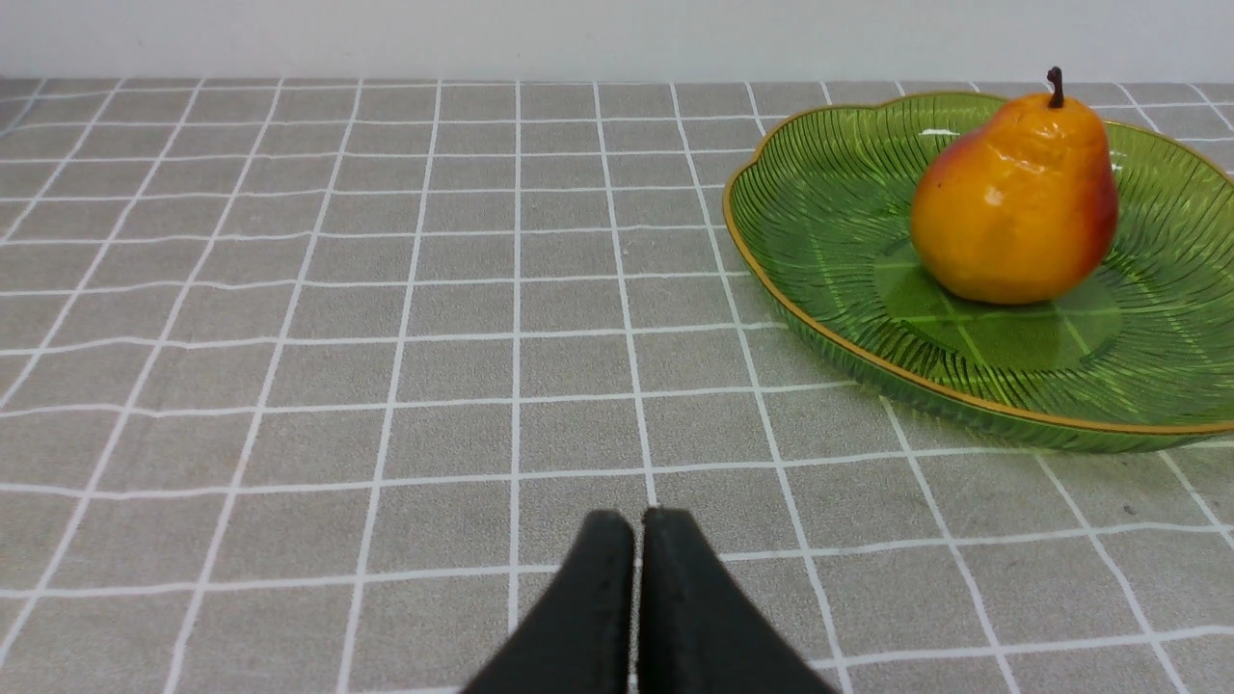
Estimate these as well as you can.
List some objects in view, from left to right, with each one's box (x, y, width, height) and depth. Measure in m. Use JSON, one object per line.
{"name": "green plate", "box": [723, 93, 511, 359], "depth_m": 0.361}
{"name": "orange pear", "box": [910, 67, 208, 238], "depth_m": 0.332}

